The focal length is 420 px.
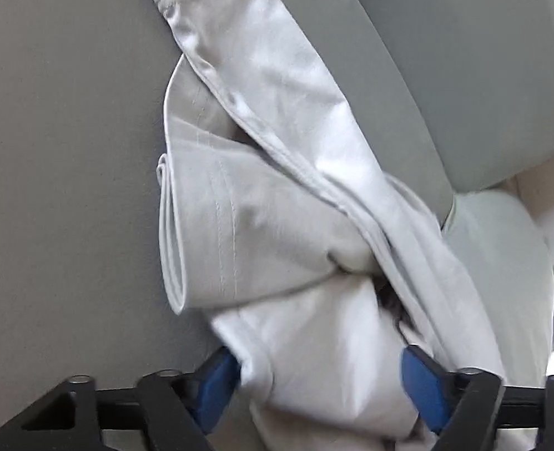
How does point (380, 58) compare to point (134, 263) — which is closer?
point (134, 263)

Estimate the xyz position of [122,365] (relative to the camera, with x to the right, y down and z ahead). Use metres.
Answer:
(-0.058, 0.050, 0.140)

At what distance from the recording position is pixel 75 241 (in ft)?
0.455

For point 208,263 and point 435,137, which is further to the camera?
point 435,137

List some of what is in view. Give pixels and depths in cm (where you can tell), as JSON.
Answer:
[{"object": "white garment", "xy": [275, 177]}, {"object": "grey sofa", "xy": [3, 142], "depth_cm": 12.0}]

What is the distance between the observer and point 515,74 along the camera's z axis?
1.504ft

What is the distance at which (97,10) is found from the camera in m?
0.162

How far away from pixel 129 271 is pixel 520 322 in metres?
0.503

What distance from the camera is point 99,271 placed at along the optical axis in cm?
14.4

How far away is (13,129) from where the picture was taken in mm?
124

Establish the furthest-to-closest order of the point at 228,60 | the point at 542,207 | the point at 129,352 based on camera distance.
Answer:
1. the point at 542,207
2. the point at 228,60
3. the point at 129,352

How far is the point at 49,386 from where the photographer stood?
0.373 ft

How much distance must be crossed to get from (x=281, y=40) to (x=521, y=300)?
47.5 centimetres

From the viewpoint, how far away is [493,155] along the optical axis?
0.526m

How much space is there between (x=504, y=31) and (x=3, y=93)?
533 millimetres

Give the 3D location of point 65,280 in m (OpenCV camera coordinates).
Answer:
(-0.075, 0.018, 0.131)

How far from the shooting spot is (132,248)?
15.9 cm

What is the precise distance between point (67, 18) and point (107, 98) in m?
0.043
